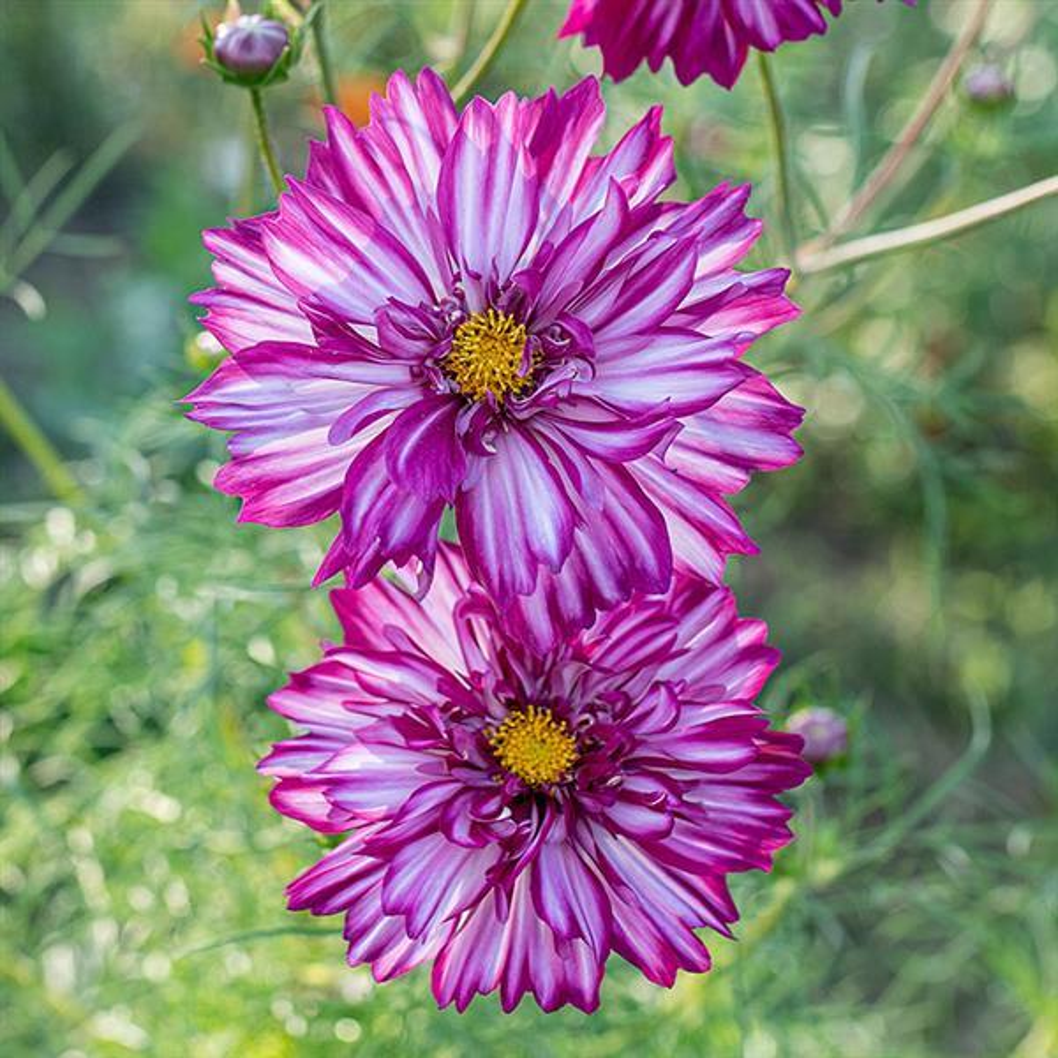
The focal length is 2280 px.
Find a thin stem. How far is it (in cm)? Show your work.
Location: (928, 230)
Edges: (801, 270), (1057, 187)
Size in pixels = √((1057 − 801)² + (270 − 187)²) = 269 px
True size ≈ 4.1 cm
Distance = focal length × true size ÷ size in pixels = 2280 × 4.1 ÷ 269 = 34.8 cm
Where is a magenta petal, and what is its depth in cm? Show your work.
Location: (515, 515)
Edges: (508, 600), (522, 431)
Size in pixels = √((522 − 508)² + (600 − 431)²) = 170 px
True size ≈ 2.0 cm
Distance = focal length × true size ÷ size in pixels = 2280 × 2.0 ÷ 170 = 26.8 cm
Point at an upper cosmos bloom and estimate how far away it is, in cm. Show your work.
Location: (496, 351)
Edges: (216, 267), (797, 452)
Size in pixels = √((797 − 216)² + (452 − 267)²) = 610 px
True size ≈ 7.3 cm
Distance = focal length × true size ÷ size in pixels = 2280 × 7.3 ÷ 610 = 27.3 cm
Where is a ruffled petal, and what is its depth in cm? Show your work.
Location: (281, 431)
Edges: (267, 344), (297, 524)
Size in pixels = √((297 − 267)² + (524 − 344)²) = 182 px
True size ≈ 2.1 cm
Distance = focal length × true size ÷ size in pixels = 2280 × 2.1 ÷ 182 = 26.3 cm
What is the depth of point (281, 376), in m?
0.267
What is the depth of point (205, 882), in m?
0.443
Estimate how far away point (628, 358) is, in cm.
27.6
